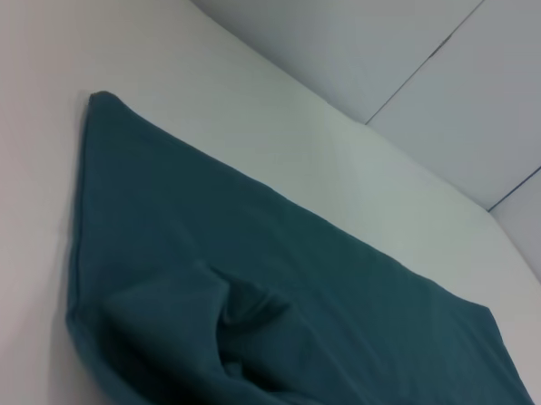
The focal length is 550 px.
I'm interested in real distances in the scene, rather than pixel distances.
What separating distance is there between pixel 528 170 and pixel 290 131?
0.647 m

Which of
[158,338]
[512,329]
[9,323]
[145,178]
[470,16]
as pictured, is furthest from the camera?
[470,16]

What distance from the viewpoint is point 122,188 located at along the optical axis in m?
0.382

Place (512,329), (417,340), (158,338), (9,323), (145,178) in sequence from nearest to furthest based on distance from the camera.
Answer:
(9,323), (158,338), (145,178), (417,340), (512,329)

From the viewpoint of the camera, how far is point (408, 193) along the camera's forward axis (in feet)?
2.833

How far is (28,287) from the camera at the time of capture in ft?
0.901

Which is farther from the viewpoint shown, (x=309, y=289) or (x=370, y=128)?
(x=370, y=128)

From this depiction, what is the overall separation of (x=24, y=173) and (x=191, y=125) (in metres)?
0.217

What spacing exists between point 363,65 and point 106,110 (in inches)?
23.12

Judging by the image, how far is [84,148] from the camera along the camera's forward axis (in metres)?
0.386

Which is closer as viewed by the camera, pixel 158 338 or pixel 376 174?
pixel 158 338

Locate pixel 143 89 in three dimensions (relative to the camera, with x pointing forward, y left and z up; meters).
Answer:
(0.516, 0.118, 0.106)

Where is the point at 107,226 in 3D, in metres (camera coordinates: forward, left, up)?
(0.344, 0.101, -0.015)

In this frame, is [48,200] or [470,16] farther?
[470,16]

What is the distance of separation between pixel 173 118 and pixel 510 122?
29.77 inches

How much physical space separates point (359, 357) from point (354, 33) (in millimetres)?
604

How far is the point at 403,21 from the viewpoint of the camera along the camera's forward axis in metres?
0.888

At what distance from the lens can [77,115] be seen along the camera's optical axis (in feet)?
1.352

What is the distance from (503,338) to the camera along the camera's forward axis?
684 mm

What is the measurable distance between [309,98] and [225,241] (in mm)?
500

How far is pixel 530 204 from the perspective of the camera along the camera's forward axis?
1118 mm

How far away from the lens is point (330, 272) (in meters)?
0.502

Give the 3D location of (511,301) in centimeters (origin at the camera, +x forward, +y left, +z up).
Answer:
(82.2, -35.3, -14.5)
